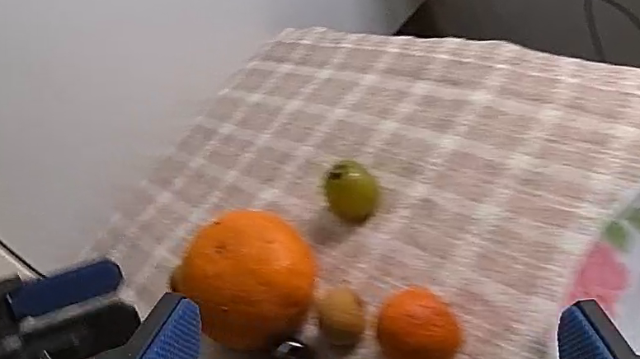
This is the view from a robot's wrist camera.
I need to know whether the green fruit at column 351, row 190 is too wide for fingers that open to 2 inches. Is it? No.
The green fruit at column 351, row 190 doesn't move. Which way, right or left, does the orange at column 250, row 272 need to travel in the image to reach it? Right.
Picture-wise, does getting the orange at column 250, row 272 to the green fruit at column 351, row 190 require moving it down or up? Up.
